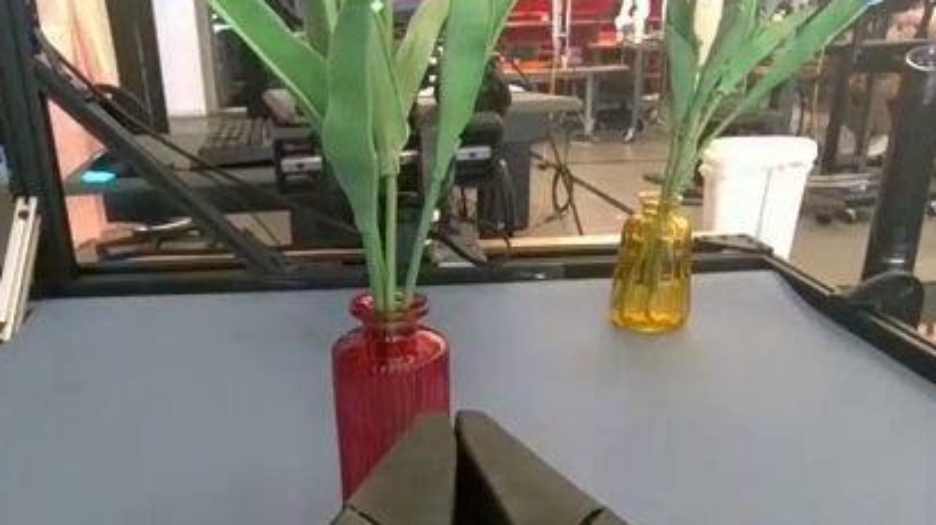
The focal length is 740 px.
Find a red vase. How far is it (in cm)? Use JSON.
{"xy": [391, 352], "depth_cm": 30.5}
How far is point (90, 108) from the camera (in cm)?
69.2
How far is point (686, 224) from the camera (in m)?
0.600
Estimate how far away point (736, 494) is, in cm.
40.1
